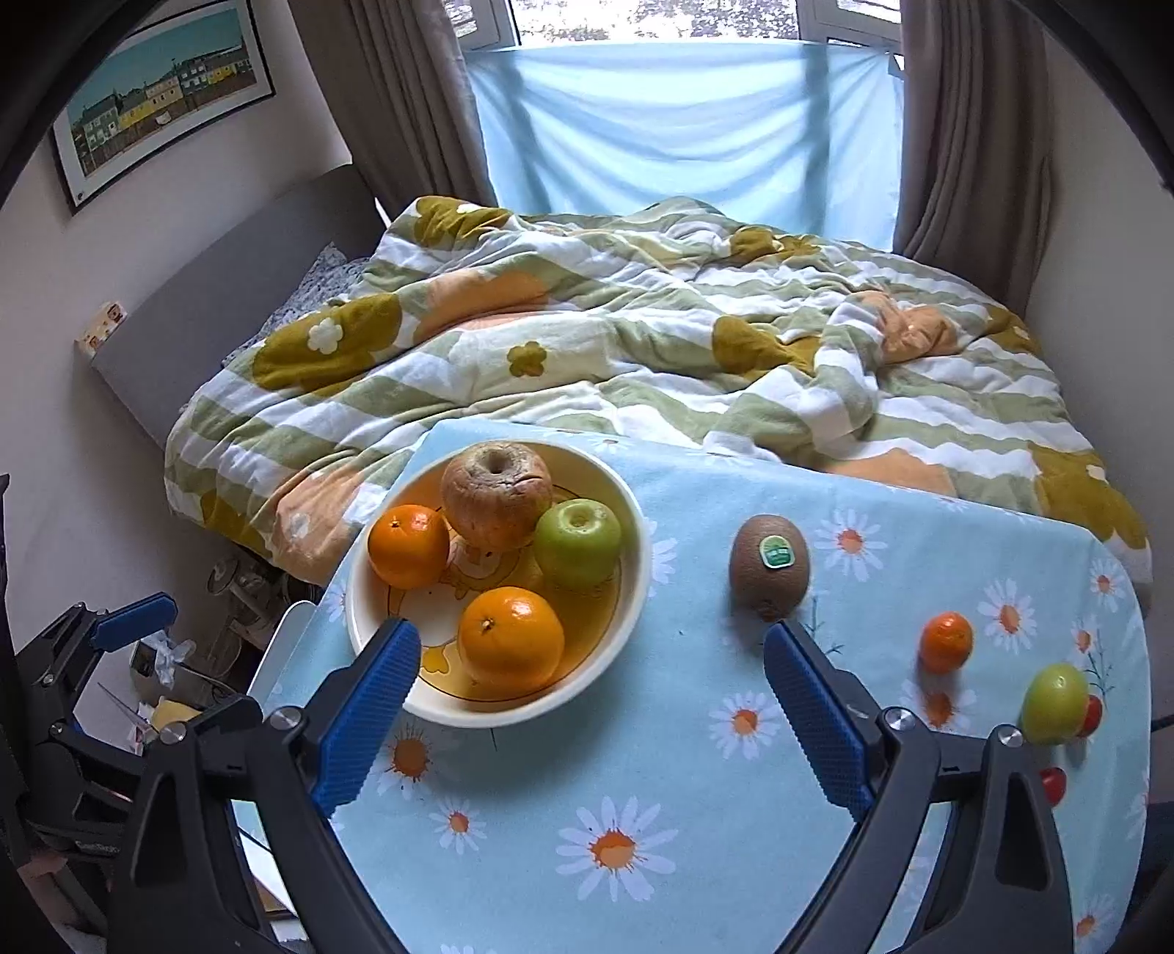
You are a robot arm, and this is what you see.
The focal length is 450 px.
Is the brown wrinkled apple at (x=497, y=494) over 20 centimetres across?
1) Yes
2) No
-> 2
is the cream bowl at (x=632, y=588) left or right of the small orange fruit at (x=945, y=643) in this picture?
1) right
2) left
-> 2
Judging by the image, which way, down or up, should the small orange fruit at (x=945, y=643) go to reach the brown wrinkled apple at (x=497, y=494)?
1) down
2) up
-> 2
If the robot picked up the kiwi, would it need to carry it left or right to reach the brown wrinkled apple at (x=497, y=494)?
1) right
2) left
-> 2
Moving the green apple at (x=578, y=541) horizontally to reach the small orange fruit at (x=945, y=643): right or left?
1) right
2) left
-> 1
